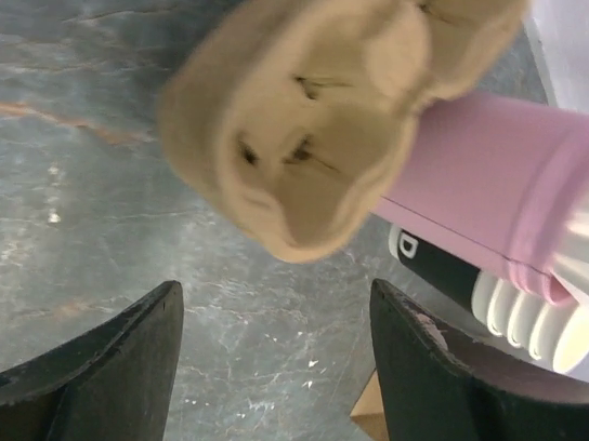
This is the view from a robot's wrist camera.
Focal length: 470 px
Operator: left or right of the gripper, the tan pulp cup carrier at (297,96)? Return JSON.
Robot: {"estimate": "right"}
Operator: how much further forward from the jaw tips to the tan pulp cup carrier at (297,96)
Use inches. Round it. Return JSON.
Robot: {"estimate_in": 5}
